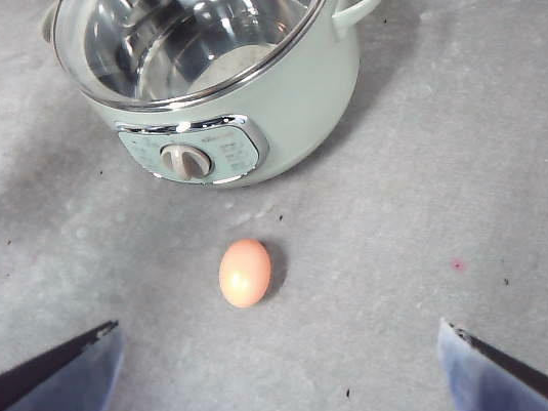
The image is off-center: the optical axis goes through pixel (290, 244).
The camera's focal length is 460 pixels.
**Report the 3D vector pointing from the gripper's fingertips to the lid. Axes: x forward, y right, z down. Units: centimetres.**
(30.1, -14.7, -20.5)

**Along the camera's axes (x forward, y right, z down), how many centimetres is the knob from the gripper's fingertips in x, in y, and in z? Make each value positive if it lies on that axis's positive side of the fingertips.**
(22.9, -7.8, -9.0)

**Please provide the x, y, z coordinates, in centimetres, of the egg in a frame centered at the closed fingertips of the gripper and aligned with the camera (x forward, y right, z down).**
(24.1, -3.7, -0.4)

